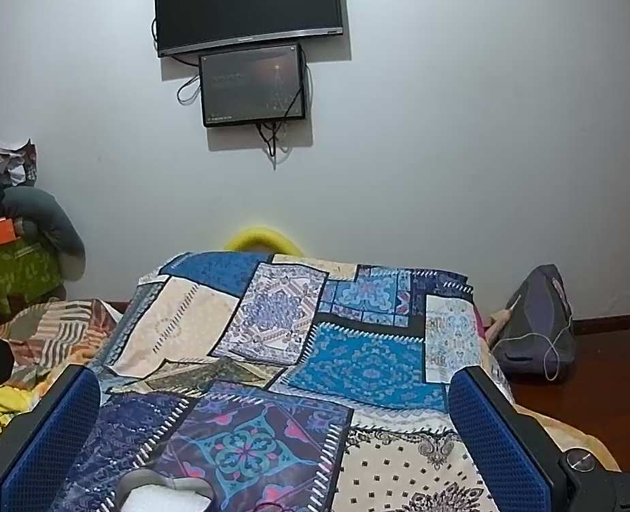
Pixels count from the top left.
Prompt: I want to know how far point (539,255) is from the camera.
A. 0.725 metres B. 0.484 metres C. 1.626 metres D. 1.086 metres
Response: C.

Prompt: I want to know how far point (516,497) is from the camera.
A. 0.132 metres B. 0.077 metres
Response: B.

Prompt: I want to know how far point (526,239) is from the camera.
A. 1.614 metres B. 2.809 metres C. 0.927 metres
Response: A.

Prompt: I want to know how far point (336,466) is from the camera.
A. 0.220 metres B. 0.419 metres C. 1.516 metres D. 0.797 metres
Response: B.

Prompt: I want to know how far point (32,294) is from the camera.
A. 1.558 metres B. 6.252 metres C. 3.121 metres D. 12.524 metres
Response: A.

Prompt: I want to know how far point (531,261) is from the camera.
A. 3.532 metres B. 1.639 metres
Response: B.

